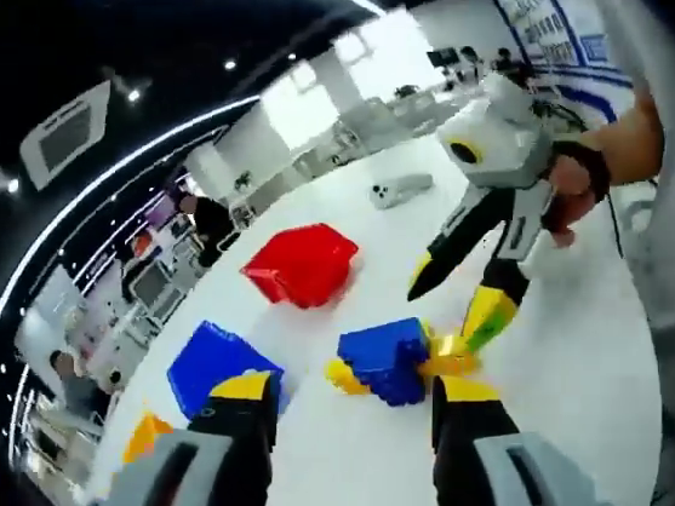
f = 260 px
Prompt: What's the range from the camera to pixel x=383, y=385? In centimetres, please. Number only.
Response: 15.9

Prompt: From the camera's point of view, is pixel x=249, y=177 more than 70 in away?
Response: yes

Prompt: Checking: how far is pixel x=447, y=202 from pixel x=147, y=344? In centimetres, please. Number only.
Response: 335.0

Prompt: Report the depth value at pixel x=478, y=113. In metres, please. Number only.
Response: 0.132

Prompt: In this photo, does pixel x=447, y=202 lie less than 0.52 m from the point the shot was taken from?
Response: yes

